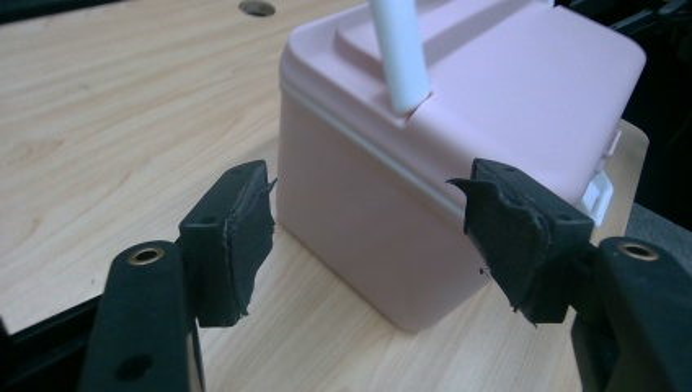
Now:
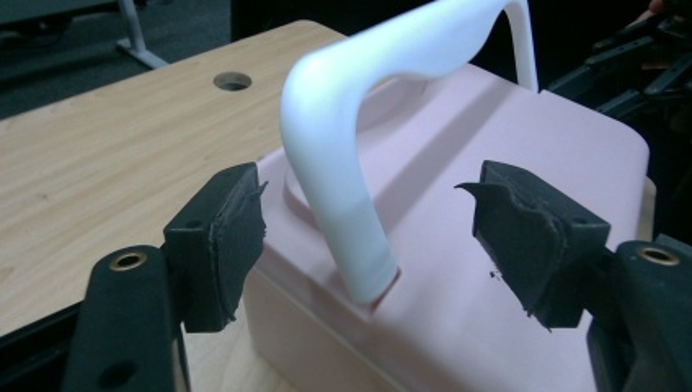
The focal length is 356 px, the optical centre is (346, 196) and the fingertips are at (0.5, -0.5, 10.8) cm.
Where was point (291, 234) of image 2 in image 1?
[338, 70]
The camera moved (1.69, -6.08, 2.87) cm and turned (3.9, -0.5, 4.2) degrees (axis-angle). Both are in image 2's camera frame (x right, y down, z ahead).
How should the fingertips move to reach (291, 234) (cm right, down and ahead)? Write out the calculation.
Same point in image 1: (338, 70)
Lens distortion: small
Without the rotation = (338, 70) rotated by (-3.9, 0.5, -4.2) degrees = (333, 97)
Shift in y = 97 - 234 = -137 px
Pixels from centre = 97 - 196 = -99 px
Depth = (focal length * move down - pixels from centre * move ahead) / shift = (356 * (-6.08) - (-99) * 2.87) / (-137) = (-2164.48 - (-284.13)) / (-137) = -1880.35 / (-137) = 13.7 cm
Right of the camera = (x - centre x) * depth / focal length = (291 - 346) * 13.7 / 356 = -2.1 cm
Down from the camera = (y - centre y) * depth / focal length = (234 - 196) * 13.7 / 356 = 1.5 cm
Offset = (right, down, depth) - fingertips = (-2.1, 1.5, 13.7) - (0.5, -0.5, 10.8) = (-2.6, 2.0, 2.9) cm
Is that point where the fingertips would close? no
